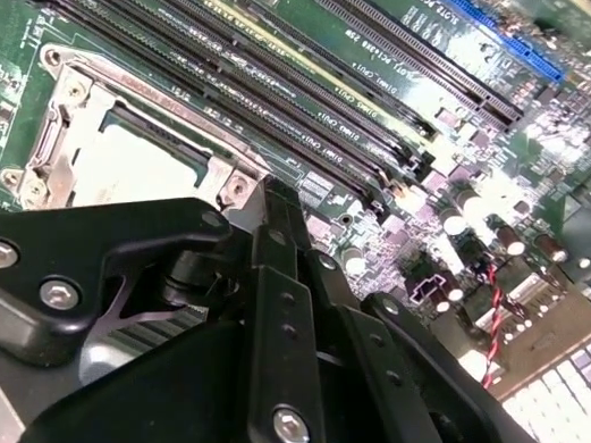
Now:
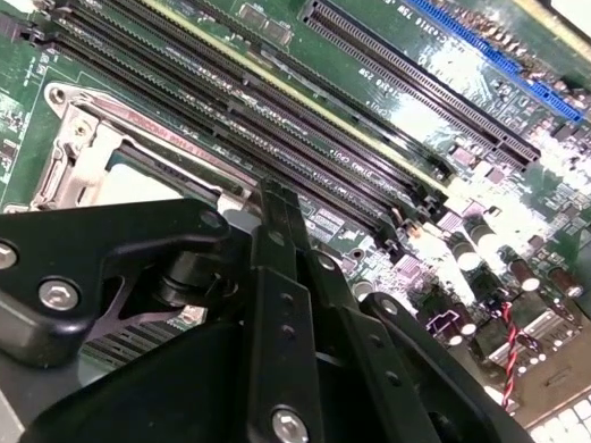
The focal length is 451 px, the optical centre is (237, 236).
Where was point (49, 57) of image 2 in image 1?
[45, 18]
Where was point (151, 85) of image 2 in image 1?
[144, 47]
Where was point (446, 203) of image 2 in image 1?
[431, 165]
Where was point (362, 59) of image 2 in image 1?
[348, 19]
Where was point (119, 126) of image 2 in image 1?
[112, 88]
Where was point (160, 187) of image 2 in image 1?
[152, 149]
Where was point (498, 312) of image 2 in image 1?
[483, 276]
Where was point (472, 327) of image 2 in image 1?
[459, 293]
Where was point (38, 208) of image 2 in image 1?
[33, 172]
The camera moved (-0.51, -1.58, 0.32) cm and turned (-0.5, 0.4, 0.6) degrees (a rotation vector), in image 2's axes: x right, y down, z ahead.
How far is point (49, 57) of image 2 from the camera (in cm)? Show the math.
Same point in image 1: (45, 18)
Lens distortion: small
With the camera's turn undone = (45, 18) rotated by (0.5, -0.4, -0.6) degrees = (38, 15)
Parallax in y = 15 - 57 = -42 px
Pixels from centre = 15 - 236 = -221 px
Depth = (focal length * move down - pixels from centre * move ahead) / parallax = (451 * (-1.58) - (-221) * 0.32) / (-42) = (-712.58 - (-70.72)) / (-42) = -641.86 / (-42) = 15.3 cm
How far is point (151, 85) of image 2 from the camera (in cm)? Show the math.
Same point in image 1: (144, 47)
Lens distortion: small
With the camera's turn undone = (144, 47) rotated by (0.5, -0.4, -0.6) degrees = (138, 43)
Parallax in y = 43 - 85 = -42 px
Pixels from centre = 43 - 236 = -193 px
Depth = (focal length * move down - pixels from centre * move ahead) / parallax = (451 * (-1.58) - (-193) * 0.32) / (-42) = (-712.58 - (-61.76)) / (-42) = -650.82 / (-42) = 15.5 cm
